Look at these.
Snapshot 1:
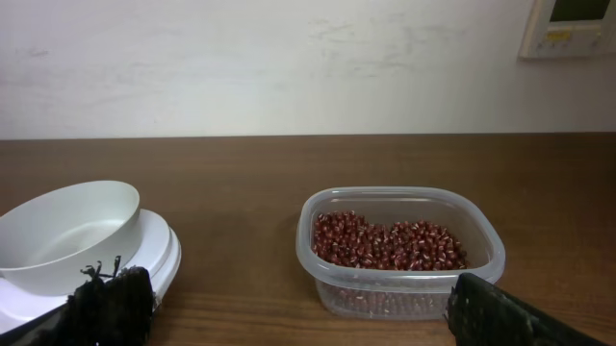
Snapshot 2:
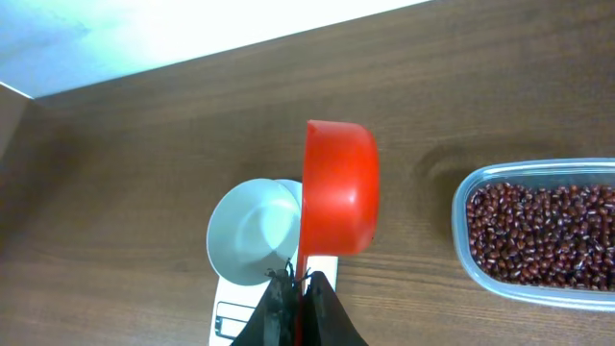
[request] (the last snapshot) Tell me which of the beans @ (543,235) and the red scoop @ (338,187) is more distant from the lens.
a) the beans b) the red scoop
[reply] a
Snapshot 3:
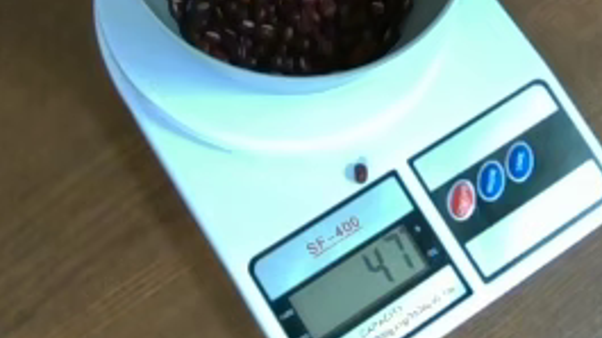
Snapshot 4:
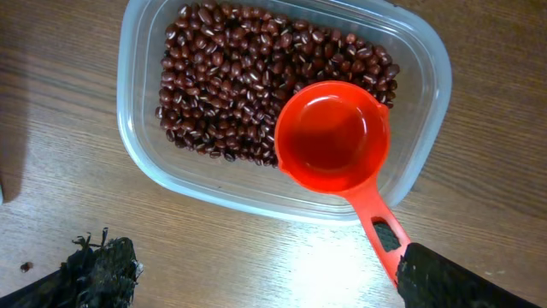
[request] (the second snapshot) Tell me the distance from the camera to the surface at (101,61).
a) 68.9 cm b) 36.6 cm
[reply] a
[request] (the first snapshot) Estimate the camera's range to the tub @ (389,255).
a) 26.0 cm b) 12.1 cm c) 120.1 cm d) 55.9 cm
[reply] a
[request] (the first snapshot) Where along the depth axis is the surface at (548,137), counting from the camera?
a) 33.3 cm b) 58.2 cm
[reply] b
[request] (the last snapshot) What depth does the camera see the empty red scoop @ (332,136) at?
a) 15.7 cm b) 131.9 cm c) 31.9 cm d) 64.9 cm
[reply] a
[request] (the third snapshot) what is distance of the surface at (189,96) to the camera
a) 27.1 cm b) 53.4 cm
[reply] a
